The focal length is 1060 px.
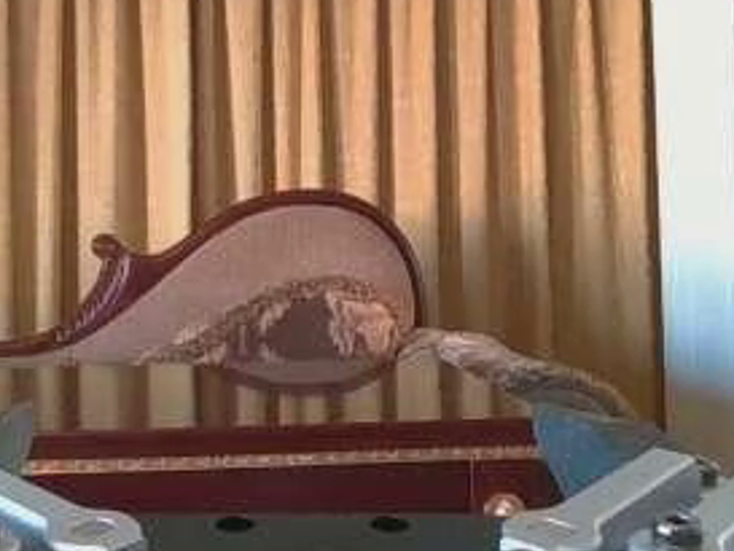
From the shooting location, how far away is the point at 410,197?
3338 millimetres

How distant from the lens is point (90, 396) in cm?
122.0

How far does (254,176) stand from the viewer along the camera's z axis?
322.6 centimetres

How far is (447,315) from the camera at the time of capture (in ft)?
11.082

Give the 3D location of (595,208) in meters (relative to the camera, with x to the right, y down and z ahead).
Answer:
(0.723, -0.222, 3.475)

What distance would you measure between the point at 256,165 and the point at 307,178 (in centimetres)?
16.5

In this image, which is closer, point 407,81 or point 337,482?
point 337,482

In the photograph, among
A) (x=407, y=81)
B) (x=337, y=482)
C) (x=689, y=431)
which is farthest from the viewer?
(x=407, y=81)

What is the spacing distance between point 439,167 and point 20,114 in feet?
4.315

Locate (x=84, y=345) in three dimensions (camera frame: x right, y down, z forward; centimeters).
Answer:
(-69.9, 17.3, 257.3)

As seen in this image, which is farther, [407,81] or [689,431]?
[407,81]

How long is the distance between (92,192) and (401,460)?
221.0 cm

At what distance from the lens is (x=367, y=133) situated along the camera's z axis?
10.870 ft

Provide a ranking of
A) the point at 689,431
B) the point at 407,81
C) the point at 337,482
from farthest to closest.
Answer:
the point at 407,81, the point at 689,431, the point at 337,482

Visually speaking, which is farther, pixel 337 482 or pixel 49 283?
pixel 49 283

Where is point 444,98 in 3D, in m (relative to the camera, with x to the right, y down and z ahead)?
(0.245, -0.571, 3.381)

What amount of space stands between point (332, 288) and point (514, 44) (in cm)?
132.0

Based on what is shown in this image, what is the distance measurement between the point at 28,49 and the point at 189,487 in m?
2.337

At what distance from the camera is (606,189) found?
3480 millimetres

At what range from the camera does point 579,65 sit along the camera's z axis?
11.292 feet

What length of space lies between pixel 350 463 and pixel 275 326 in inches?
52.92

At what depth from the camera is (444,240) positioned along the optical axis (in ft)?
11.062

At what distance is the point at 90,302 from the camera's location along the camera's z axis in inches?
103.01
